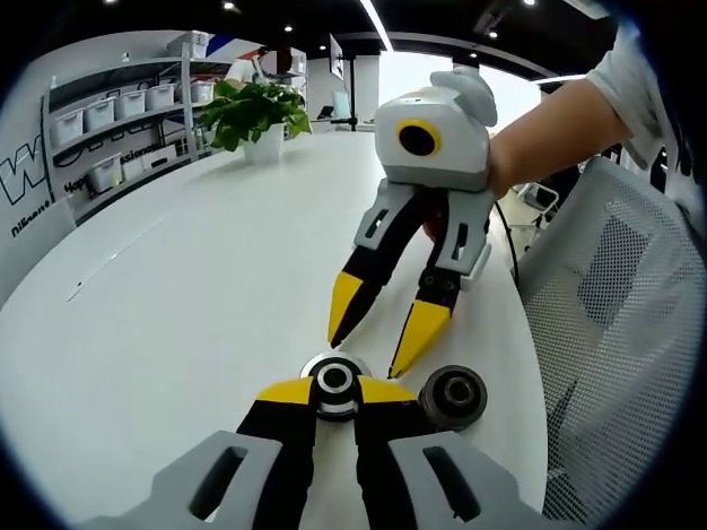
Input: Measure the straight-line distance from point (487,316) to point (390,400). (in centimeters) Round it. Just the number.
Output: 14
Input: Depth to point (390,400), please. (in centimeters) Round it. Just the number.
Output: 9
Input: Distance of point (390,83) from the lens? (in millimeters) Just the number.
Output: 3823
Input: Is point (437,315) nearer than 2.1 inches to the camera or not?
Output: no
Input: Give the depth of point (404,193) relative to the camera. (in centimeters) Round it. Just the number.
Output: 17
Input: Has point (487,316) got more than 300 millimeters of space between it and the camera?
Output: no
